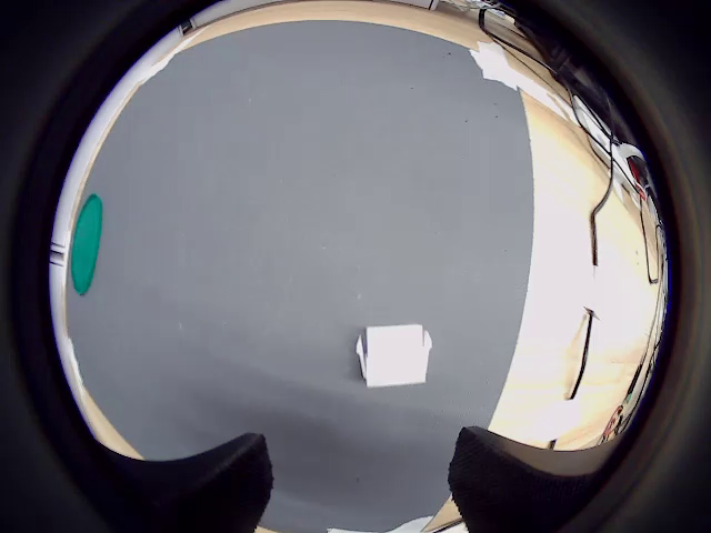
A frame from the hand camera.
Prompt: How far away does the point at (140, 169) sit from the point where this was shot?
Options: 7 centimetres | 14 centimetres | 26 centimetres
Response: 14 centimetres

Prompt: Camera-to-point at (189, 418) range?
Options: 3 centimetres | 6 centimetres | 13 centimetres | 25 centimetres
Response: 13 centimetres

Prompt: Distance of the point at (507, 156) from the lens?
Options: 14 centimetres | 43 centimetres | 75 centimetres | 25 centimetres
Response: 14 centimetres

